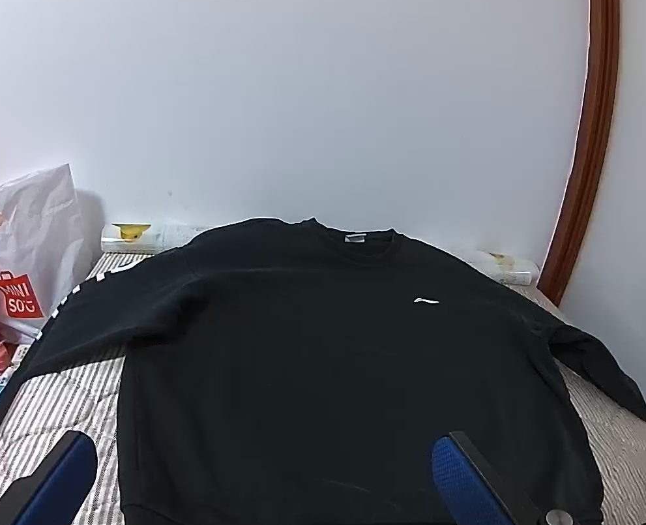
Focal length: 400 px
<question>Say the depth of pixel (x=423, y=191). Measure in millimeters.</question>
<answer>734 millimeters.</answer>
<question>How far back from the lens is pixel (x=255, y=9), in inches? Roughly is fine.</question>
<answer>22 inches.</answer>
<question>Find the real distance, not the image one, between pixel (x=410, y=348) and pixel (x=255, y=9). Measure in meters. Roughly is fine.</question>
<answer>0.58 meters.</answer>
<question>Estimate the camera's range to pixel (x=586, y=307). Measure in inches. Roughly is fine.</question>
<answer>31 inches.</answer>
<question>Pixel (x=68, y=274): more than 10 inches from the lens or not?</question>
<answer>Yep.</answer>
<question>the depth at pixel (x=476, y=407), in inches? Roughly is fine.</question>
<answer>17 inches.</answer>
